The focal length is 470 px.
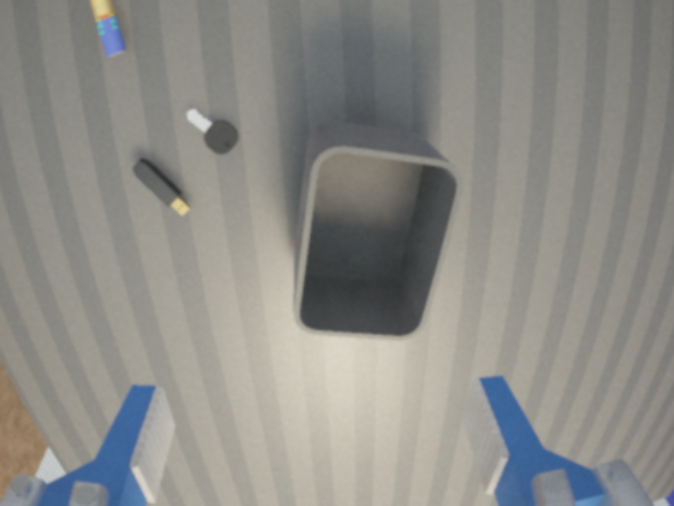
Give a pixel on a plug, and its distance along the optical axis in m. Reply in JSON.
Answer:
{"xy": [160, 185], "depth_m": 0.316}

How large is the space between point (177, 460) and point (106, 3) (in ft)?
1.492

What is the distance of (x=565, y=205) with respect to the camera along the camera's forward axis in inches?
14.21

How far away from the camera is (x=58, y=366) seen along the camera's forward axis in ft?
1.300

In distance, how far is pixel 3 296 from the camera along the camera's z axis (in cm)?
35.6

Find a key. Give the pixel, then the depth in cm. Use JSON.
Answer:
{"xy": [215, 132], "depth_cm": 31.0}

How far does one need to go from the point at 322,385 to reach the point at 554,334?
234 mm

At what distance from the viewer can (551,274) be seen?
1.283 feet

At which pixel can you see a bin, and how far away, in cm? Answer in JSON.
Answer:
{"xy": [370, 231], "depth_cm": 35.5}

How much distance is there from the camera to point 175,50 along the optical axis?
0.932ft

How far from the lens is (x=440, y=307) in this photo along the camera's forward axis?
396mm

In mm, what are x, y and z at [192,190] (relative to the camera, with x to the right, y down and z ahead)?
(-106, -47, 331)

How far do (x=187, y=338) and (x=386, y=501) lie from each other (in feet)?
1.106

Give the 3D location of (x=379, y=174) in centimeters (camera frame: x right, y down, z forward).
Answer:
(3.1, -5.7, 33.5)

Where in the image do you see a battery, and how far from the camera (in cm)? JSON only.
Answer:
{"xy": [106, 20], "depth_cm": 25.6}

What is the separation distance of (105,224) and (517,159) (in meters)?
0.328

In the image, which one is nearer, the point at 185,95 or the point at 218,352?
the point at 185,95

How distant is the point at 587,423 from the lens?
1.635 feet

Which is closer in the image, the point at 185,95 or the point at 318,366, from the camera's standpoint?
the point at 185,95

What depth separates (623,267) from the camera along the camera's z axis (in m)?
0.396
